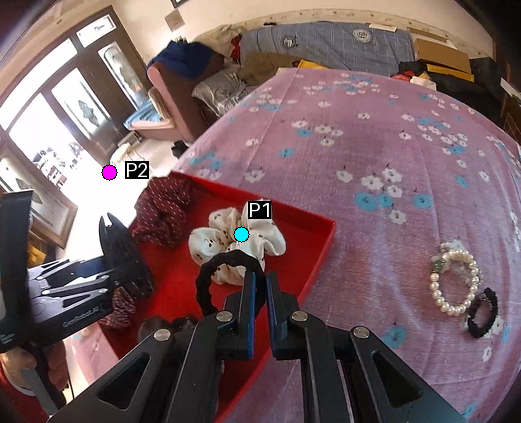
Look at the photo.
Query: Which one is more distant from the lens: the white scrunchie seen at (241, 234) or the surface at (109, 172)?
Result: the surface at (109, 172)
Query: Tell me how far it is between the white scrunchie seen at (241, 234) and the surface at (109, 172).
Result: roughly 3289 mm
